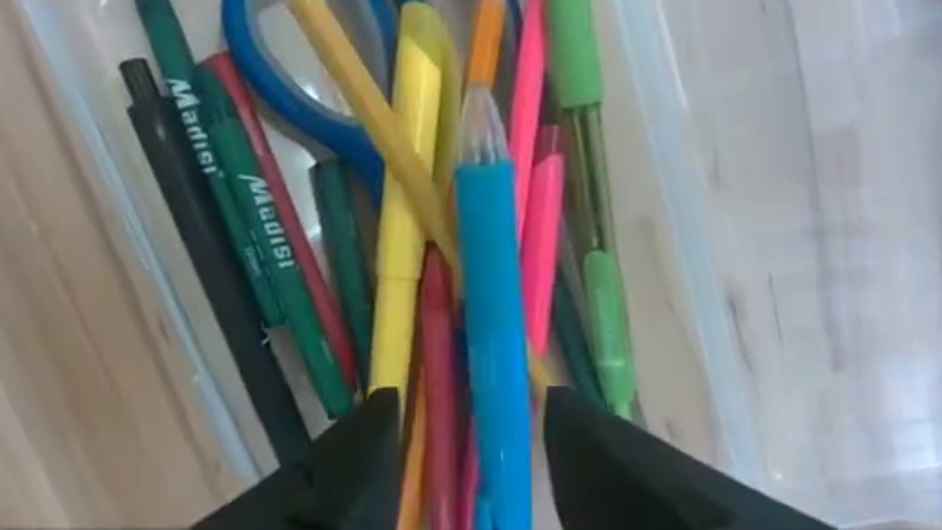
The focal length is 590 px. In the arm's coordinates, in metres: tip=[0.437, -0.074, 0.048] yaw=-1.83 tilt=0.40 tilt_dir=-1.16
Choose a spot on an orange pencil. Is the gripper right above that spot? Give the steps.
Orange pencil: pixel (483, 44)
Spot straight below the gripper: (405, 364)
Error right in the picture ≈ 0.019 m
Error up in the picture ≈ 0.080 m
Picture right, in the arm's axes = (cos(yaw), sin(yaw)) = (cos(-1.83), sin(-1.83)) = (-0.256, -0.967)
Picture up, in the arm's axes = (-sin(yaw), cos(yaw)) = (0.967, -0.256)
Move = error right × picture right + error up × picture up = 0.019 × (-0.256, -0.967) + 0.080 × (0.967, -0.256) = (0.072, -0.039) m
New position = tip + move = (0.437, -0.074) + (0.072, -0.039) = (0.509, -0.113) m
Length of the move = √(0.072² + (-0.039)²) = 0.082 m
Lined up (within 0.02 m)? 0.082 ≥ 0.02, so no
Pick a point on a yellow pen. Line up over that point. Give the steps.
Yellow pen: pixel (399, 243)
Spot straight below the gripper: (405, 364)
Error right in the picture ≈ -0.002 m
Error up in the picture ≈ 0.031 m
Picture right, in the arm's axes = (cos(yaw), sin(yaw)) = (cos(-1.83), sin(-1.83)) = (-0.256, -0.967)
Picture up, in the arm's axes = (-sin(yaw), cos(yaw)) = (0.967, -0.256)
Move = error right × picture right + error up × picture up = -0.002 × (-0.256, -0.967) + 0.031 × (0.967, -0.256) = (0.030, -0.006) m
New position = tip + move = (0.437, -0.074) + (0.030, -0.006) = (0.467, -0.080) m
Length of the move = √(0.030² + (-0.006)²) = 0.031 m
Already lined up (within 0.02 m)? 0.031 ≥ 0.02, so no
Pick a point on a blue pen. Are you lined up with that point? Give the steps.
Blue pen: pixel (496, 343)
Spot straight below the gripper: (405, 364)
Error right in the picture ≈ 0.018 m
Error up in the picture ≈ 0.007 m
Picture right, in the arm's axes = (cos(yaw), sin(yaw)) = (cos(-1.83), sin(-1.83)) = (-0.256, -0.967)
Picture up, in the arm's axes = (-sin(yaw), cos(yaw)) = (0.967, -0.256)
Move = error right × picture right + error up × picture up = 0.018 × (-0.256, -0.967) + 0.007 × (0.967, -0.256) = (0.002, -0.019) m
New position = tip + move = (0.437, -0.074) + (0.002, -0.019) = (0.439, -0.093) m
Length of the move = √(0.002² + (-0.019)²) = 0.019 m
Lined up (within 0.02 m)? 0.019 < 0.02, so yes
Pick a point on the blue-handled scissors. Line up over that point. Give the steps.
Blue-handled scissors: pixel (317, 79)
Spot straight below the gripper: (405, 364)
Error right in the picture ≈ -0.019 m
Error up in the picture ≈ 0.072 m
Picture right, in the arm's axes = (cos(yaw), sin(yaw)) = (cos(-1.83), sin(-1.83)) = (-0.256, -0.967)
Picture up, in the arm's axes = (-sin(yaw), cos(yaw)) = (0.967, -0.256)
Move = error right × picture right + error up × picture up = -0.019 × (-0.256, -0.967) + 0.072 × (0.967, -0.256) = (0.074, 0.000) m
New position = tip + move = (0.437, -0.074) + (0.074, 0.000) = (0.511, -0.074) m
Length of the move = √(0.074² + 0.000²) = 0.074 m
Already lined up (within 0.02 m)? 0.074 ≥ 0.02, so no
